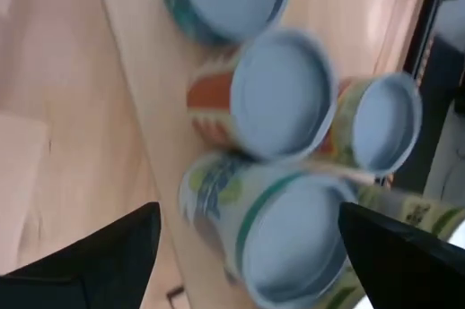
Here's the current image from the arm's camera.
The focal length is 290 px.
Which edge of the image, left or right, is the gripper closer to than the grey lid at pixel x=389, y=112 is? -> left
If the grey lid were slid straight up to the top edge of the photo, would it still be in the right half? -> yes
